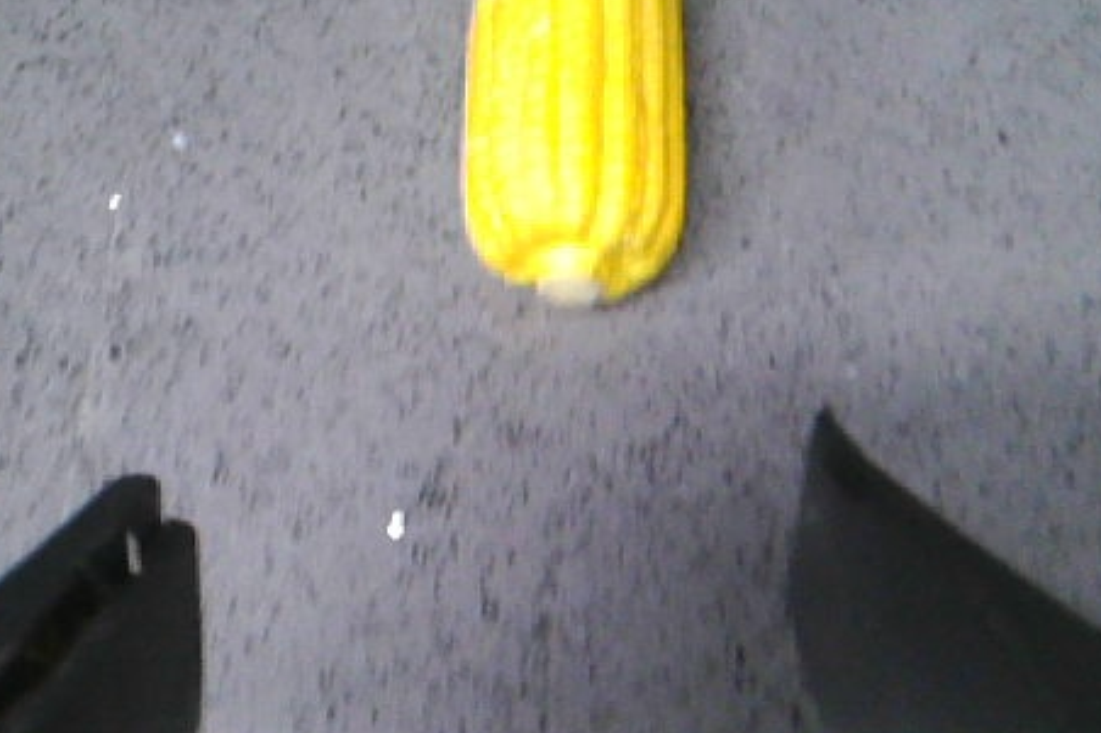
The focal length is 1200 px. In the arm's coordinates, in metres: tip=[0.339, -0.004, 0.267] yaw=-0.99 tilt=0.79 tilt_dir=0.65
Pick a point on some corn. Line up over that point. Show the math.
Corn: at (573, 144)
Spot straight below the gripper: (547, 677)
Gap right in the picture ≈ 0.012 m
Gap up in the picture ≈ 0.099 m
Picture right, in the arm's axes = (cos(yaw), sin(yaw)) = (cos(-0.99), sin(-0.99)) = (0.549, -0.836)
Picture up, in the arm's axes = (-sin(yaw), cos(yaw)) = (0.836, 0.549)
Move = gap right × picture right + gap up × picture up = 0.012 × (0.549, -0.836) + 0.099 × (0.836, 0.549) = (0.089, 0.044) m
Goal = tip + move = (0.339, -0.004) + (0.089, 0.044) = (0.428, 0.040) m
Length of the move = √(0.089² + 0.044²) = 0.099 m
Lined up before moving (within 0.02 m)? 0.099 ≥ 0.02, so no
